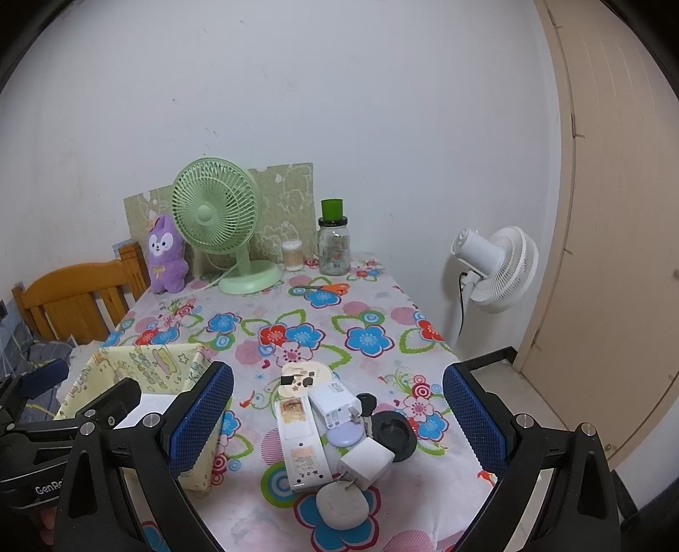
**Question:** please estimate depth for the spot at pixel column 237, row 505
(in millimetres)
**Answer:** The spot at pixel column 237, row 505 appears at a camera distance of 185 millimetres.

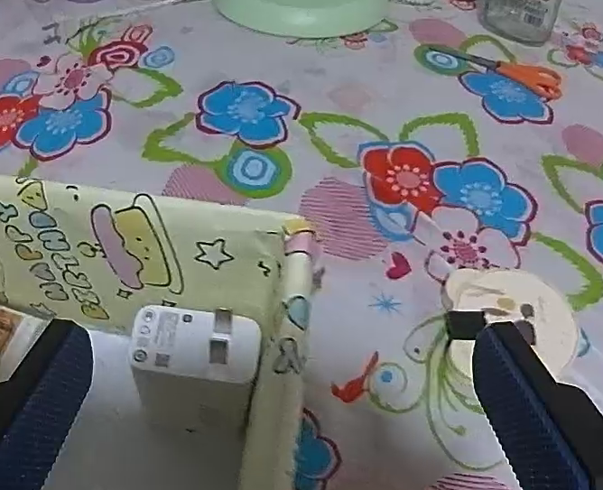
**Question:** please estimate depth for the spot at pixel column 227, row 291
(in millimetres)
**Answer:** The spot at pixel column 227, row 291 appears at a camera distance of 211 millimetres.

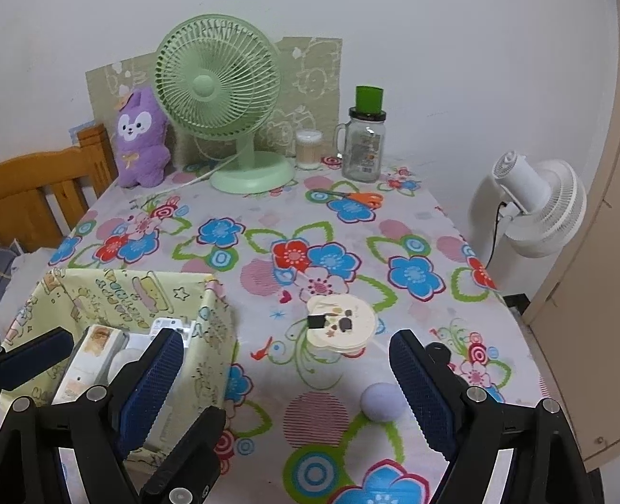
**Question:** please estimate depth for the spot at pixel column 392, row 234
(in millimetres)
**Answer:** The spot at pixel column 392, row 234 appears at a camera distance of 434 millimetres.

